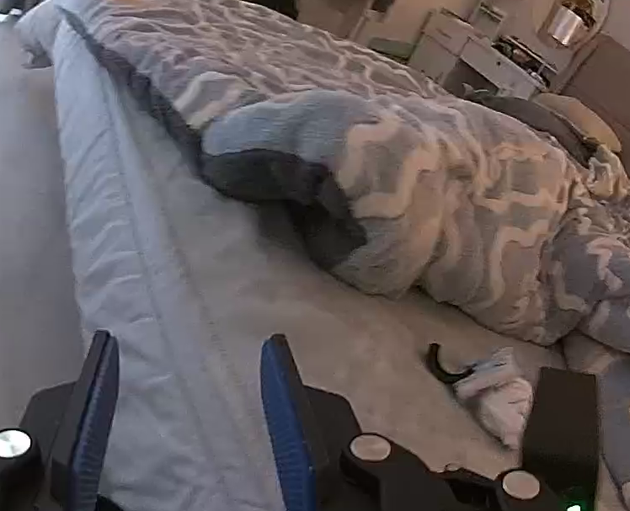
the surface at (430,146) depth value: 449 mm
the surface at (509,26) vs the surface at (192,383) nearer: The surface at (192,383)
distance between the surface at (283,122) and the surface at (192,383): 218 mm
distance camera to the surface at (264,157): 415 mm
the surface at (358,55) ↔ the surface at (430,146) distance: 860 mm
